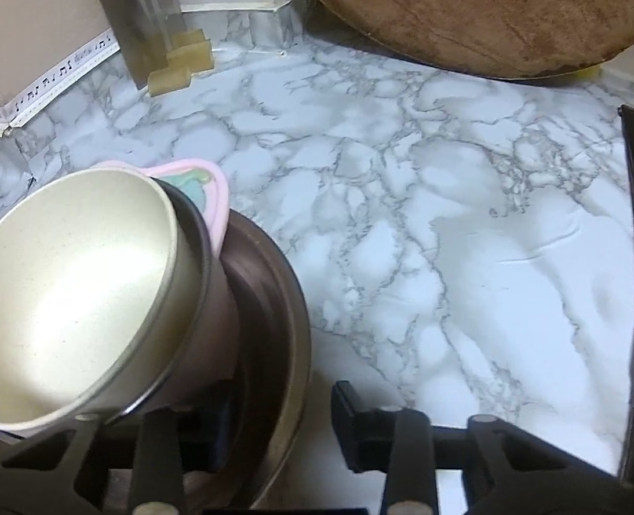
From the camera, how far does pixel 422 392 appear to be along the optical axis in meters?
0.191

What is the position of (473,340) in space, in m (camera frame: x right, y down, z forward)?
(0.080, 0.041, 0.205)

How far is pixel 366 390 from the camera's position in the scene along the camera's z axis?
194 mm

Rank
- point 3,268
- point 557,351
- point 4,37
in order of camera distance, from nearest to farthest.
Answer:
point 3,268
point 557,351
point 4,37

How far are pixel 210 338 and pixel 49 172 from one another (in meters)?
0.325

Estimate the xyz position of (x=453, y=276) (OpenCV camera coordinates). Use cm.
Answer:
(7.6, 1.0, 23.1)

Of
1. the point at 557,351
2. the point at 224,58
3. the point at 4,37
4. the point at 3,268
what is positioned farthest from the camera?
the point at 224,58

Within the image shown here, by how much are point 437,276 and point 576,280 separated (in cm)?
8.8

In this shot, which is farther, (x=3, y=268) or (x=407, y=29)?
(x=407, y=29)

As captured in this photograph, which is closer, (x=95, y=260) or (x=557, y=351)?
(x=95, y=260)

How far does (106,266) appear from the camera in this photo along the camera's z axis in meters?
0.160

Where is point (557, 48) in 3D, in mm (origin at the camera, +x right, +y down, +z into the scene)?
(215, -187, 307)

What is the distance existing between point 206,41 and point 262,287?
357mm

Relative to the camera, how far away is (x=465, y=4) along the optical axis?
314mm

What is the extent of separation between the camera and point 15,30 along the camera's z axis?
0.274 metres

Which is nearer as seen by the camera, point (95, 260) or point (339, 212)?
point (95, 260)

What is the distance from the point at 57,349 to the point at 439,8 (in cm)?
38.2

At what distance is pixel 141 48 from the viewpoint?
0.393 meters

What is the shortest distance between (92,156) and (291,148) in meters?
0.185

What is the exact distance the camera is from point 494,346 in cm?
20.2

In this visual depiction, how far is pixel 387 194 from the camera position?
0.274m

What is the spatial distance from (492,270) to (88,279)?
20.7cm

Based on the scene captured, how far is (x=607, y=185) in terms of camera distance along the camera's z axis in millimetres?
270
